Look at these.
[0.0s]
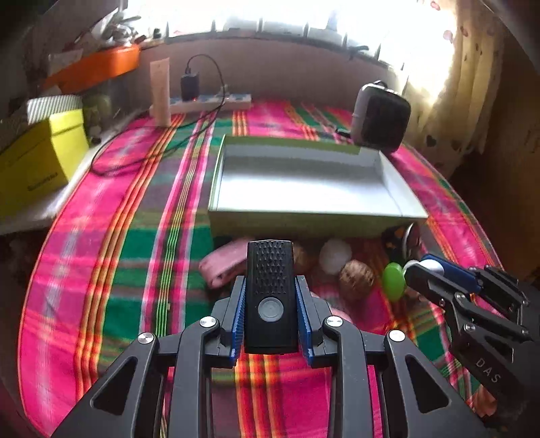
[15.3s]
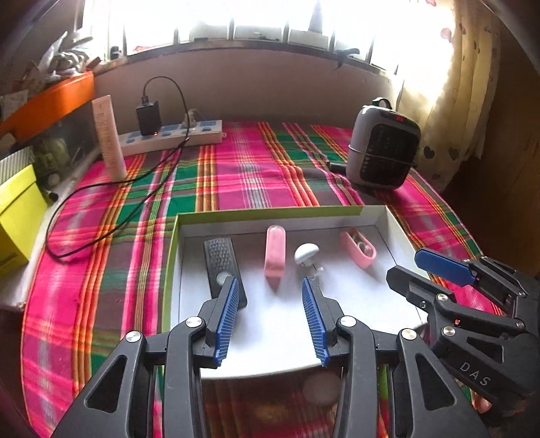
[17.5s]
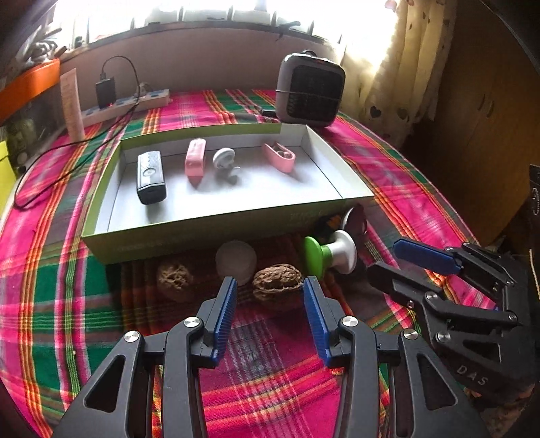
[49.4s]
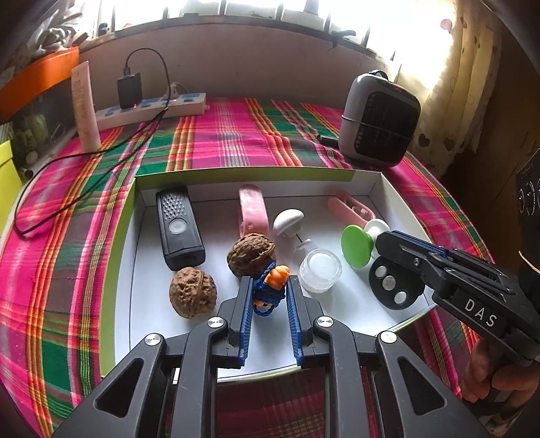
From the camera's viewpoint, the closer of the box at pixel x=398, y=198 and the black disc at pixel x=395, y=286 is the black disc.
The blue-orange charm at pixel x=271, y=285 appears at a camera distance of 4.4 inches.
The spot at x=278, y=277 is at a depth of 4.4 inches.
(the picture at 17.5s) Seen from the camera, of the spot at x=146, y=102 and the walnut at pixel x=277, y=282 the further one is the spot at x=146, y=102.
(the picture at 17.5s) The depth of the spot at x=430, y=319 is 2.9 inches.
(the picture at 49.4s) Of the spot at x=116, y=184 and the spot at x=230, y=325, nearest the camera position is the spot at x=230, y=325.
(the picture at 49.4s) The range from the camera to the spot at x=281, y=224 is 5.8 inches.
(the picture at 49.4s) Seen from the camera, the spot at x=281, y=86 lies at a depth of 17.5 inches.
